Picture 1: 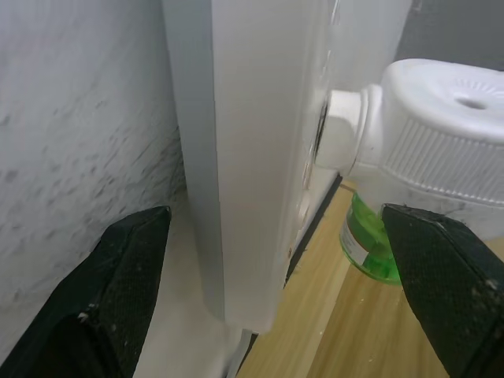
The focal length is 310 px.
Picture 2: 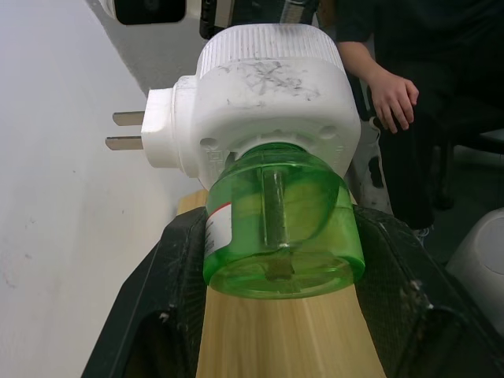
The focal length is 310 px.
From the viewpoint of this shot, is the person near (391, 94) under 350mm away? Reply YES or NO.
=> NO
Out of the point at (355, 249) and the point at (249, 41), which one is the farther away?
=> the point at (249, 41)
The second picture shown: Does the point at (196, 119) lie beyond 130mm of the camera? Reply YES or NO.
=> NO
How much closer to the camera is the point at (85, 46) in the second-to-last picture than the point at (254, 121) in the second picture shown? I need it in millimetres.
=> 24mm
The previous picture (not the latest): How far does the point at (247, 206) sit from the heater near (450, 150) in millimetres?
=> 58mm
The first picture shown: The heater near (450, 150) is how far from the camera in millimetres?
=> 84mm
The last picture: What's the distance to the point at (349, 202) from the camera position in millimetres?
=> 79mm
